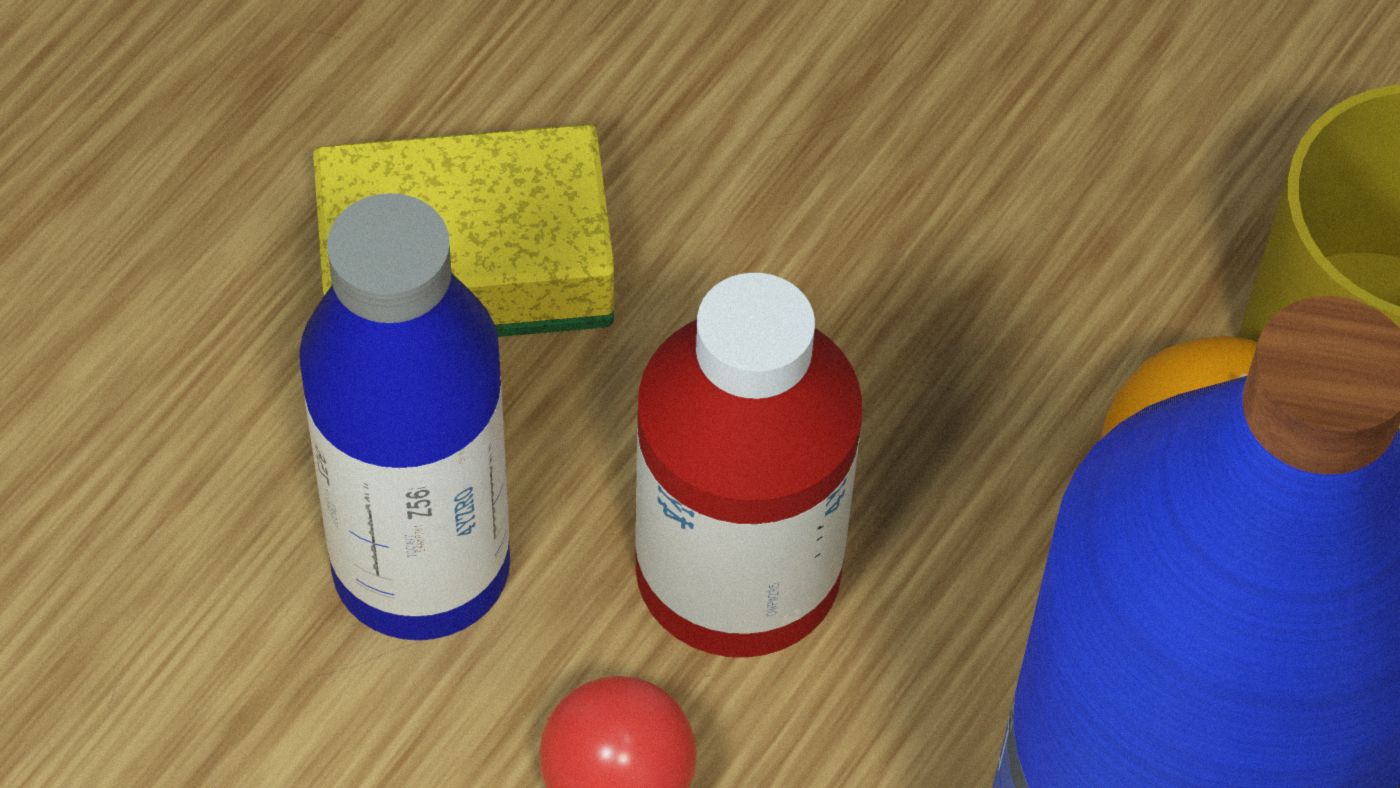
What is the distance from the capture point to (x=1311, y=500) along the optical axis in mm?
618

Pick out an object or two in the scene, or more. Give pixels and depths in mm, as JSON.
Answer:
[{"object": "sponge", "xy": [496, 216], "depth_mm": 959}]

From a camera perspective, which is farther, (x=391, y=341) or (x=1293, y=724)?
(x=391, y=341)

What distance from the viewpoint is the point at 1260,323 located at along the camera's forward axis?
0.943 metres

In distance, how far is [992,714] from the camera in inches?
35.85

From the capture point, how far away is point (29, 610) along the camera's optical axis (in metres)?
0.921

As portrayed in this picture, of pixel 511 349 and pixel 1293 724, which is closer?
pixel 1293 724

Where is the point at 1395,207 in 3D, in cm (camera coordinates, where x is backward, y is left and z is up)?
(-97.1, -20.9, 5.6)

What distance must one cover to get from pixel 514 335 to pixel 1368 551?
1.294ft

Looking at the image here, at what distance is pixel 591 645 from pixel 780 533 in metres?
0.086

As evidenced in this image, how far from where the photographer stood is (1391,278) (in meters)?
0.987

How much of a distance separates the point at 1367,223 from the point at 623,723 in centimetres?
28.8

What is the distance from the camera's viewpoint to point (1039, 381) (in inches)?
38.17

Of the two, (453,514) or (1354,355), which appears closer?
(1354,355)

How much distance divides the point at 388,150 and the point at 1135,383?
235mm

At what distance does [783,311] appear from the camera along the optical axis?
0.826 m

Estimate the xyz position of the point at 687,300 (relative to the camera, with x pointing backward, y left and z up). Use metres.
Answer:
(-0.982, 0.004, 0.028)

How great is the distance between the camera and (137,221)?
3.255 ft
